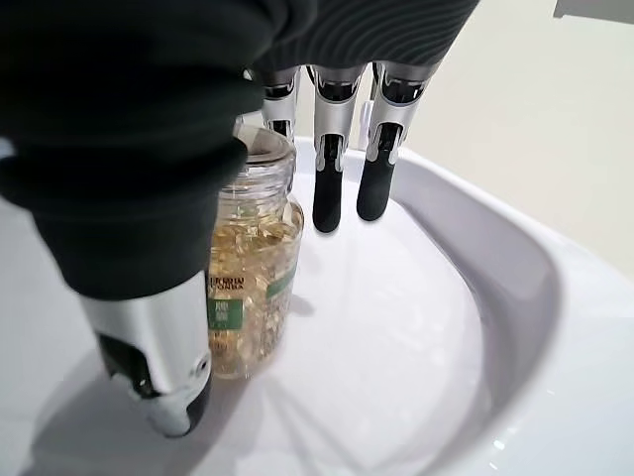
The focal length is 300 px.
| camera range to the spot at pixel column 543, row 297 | 12.1 cm |
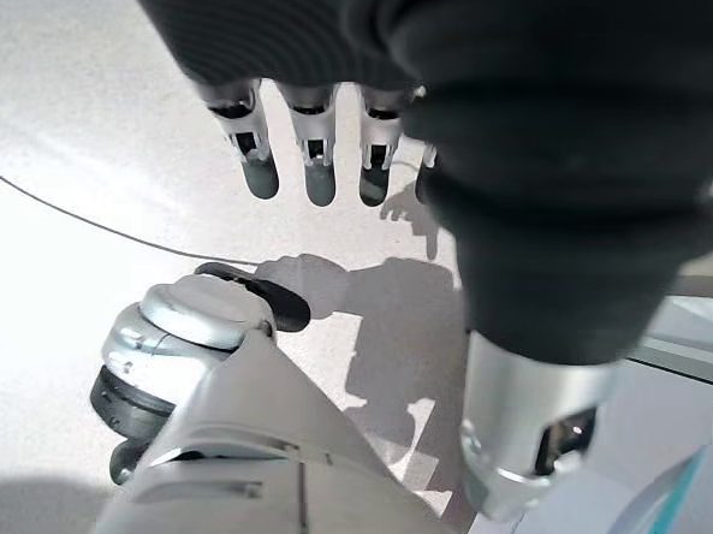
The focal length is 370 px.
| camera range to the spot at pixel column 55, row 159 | 53.3 cm |
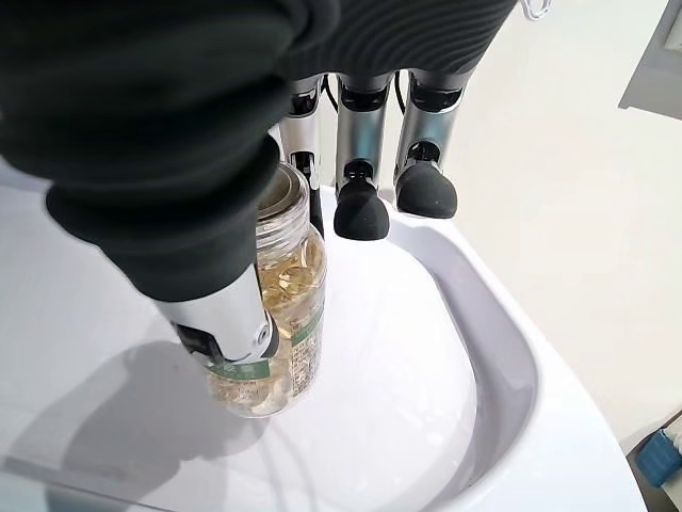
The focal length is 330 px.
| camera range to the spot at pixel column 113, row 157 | 3.7 cm |
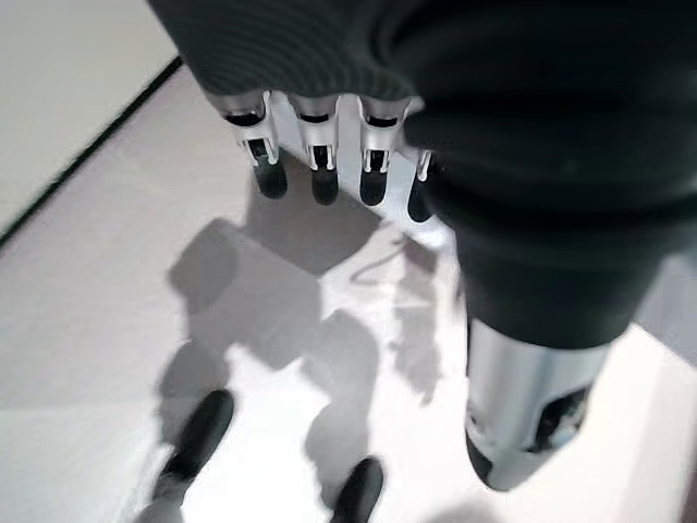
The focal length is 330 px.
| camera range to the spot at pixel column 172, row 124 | 64.3 cm |
